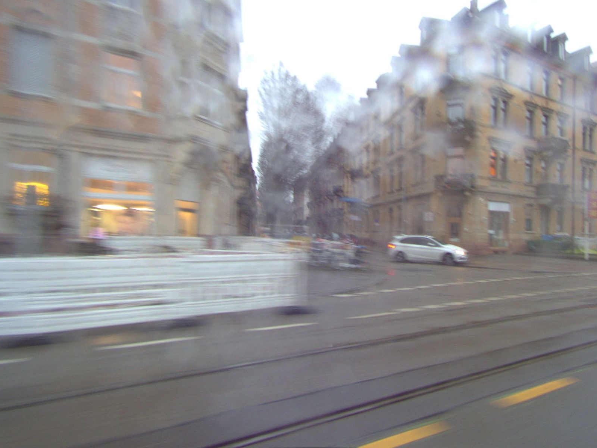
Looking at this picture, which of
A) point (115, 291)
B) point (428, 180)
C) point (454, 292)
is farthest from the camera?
point (428, 180)

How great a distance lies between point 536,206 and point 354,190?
23328 millimetres

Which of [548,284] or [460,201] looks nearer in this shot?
[548,284]

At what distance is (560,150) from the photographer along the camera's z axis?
94.3 ft

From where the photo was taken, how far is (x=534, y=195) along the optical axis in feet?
93.7

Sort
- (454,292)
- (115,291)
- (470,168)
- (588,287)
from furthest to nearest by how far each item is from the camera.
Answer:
1. (470,168)
2. (588,287)
3. (454,292)
4. (115,291)

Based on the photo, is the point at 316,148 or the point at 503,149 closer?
the point at 316,148

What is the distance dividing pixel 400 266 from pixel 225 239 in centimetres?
1508

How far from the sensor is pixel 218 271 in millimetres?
6599

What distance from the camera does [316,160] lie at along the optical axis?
15.8 metres

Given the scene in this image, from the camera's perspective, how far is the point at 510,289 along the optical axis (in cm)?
1012

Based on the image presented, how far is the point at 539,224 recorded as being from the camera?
3018 cm

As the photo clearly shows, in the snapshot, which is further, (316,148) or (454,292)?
(316,148)

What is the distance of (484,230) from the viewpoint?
2555 centimetres

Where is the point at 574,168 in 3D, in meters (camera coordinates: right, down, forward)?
(24.50, -4.75, 31.54)

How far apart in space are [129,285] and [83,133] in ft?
34.0

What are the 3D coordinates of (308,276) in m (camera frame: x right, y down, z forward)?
(0.45, 2.32, 16.79)

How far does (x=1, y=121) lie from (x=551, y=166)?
1413 inches

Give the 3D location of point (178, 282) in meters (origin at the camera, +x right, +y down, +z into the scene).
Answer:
(-1.99, 0.94, 6.24)

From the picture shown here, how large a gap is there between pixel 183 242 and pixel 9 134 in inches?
406

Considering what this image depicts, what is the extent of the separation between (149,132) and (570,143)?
34039mm

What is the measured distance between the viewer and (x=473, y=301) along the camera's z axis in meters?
8.26

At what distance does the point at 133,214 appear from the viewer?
7.16m
